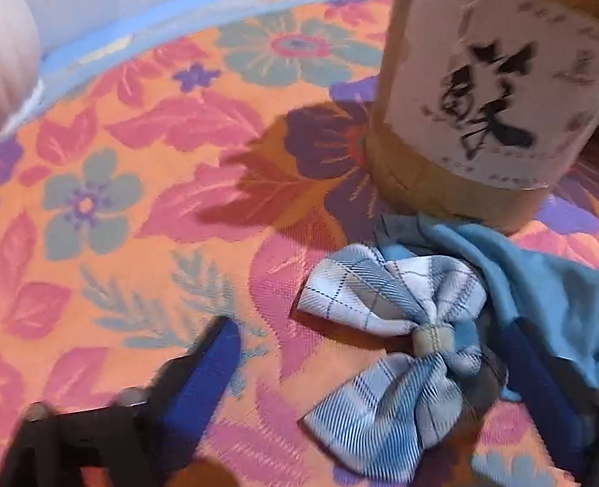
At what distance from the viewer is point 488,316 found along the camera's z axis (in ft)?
0.393

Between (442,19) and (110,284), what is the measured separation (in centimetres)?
15.0

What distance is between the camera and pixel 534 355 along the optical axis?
0.081 metres

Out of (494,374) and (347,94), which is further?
(347,94)

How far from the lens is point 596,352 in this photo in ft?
0.341

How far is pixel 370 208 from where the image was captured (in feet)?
0.515

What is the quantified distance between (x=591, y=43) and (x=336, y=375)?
129mm

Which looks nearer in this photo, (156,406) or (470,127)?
(156,406)

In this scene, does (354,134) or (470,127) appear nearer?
(470,127)

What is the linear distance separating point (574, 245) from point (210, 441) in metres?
0.175

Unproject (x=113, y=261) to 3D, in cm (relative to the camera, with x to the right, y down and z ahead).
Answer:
(-7.8, 0.8, 14.4)

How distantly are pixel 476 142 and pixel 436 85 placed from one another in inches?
0.89

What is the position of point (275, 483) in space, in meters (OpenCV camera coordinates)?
(-0.011, 0.076, 0.102)

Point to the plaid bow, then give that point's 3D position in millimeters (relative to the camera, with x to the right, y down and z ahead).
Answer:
(409, 360), at (36, 40, 118)

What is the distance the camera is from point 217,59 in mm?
215

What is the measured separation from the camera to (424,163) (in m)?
0.126

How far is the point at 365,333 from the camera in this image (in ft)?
0.421

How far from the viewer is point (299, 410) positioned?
115 mm
